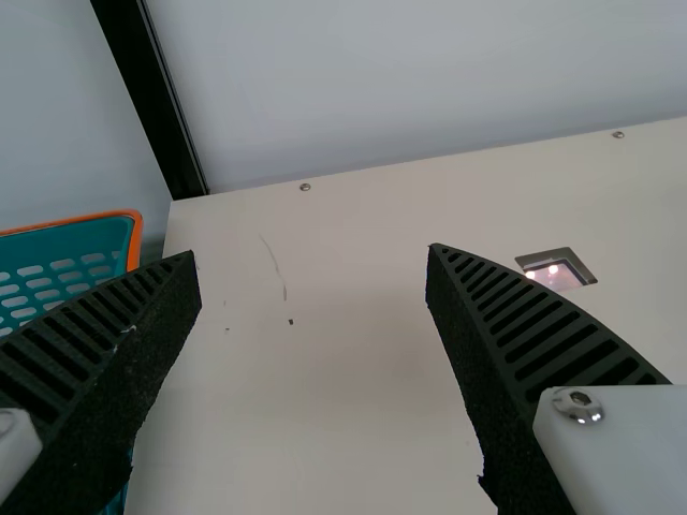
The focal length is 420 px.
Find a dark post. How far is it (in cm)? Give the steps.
Position in the image: (151, 98)
Edges: (133, 103), (173, 87)
Span in pixels = √((173 − 133)² + (103 − 87)²) = 43 px
True span ≈ 4.3 cm
Depth = focal length × true span / span in pixels = 420 × 4.3 / 43 = 42.0 cm
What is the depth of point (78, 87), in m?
0.435
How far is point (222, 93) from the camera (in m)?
0.470
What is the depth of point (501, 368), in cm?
8.3
